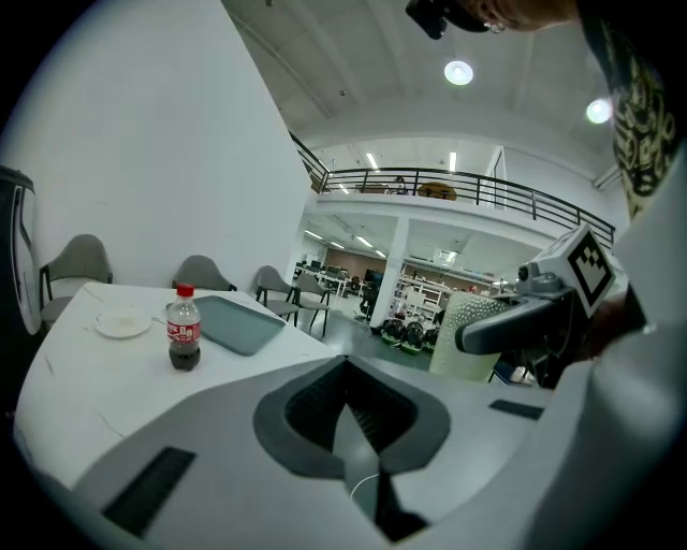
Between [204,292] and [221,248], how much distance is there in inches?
37.12

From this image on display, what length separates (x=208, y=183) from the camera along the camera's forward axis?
993mm

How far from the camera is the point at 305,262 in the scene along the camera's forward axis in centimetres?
573.2

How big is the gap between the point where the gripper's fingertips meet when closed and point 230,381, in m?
0.285

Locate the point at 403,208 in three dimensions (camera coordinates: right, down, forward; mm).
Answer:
(1231, -1405, 3122)

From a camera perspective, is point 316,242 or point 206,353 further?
point 316,242

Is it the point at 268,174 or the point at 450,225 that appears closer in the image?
the point at 268,174

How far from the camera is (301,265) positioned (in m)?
5.658

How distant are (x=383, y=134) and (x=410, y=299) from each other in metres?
4.790

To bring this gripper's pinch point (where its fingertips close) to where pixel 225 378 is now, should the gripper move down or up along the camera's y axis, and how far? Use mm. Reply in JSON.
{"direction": "down", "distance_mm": 137}

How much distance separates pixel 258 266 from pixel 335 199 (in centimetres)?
294.6

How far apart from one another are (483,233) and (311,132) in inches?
246.31

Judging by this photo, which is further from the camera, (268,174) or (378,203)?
(378,203)

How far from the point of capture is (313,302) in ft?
7.270

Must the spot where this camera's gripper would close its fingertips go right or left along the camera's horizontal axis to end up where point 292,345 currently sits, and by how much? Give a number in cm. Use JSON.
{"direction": "left", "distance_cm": 15.8}

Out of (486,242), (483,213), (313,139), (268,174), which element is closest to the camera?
(268,174)

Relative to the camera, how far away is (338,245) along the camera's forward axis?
5837mm

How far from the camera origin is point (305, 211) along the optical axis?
4.340 meters

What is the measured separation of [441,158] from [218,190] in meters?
6.417

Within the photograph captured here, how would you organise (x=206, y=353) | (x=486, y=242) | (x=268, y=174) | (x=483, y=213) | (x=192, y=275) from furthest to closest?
(x=486, y=242)
(x=483, y=213)
(x=268, y=174)
(x=192, y=275)
(x=206, y=353)

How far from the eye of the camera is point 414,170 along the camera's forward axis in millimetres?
3253

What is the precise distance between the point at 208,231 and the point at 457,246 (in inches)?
206.72

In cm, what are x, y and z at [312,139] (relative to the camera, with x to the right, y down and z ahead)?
(-116.9, -519.2, 499.8)

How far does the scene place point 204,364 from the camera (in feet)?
0.782

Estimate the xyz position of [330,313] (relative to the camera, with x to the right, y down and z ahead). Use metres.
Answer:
(-0.313, 0.837, 3.610)

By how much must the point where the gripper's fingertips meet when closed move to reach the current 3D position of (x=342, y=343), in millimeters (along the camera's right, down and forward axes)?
(-21, 915, 2131)

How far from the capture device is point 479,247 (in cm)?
339.9
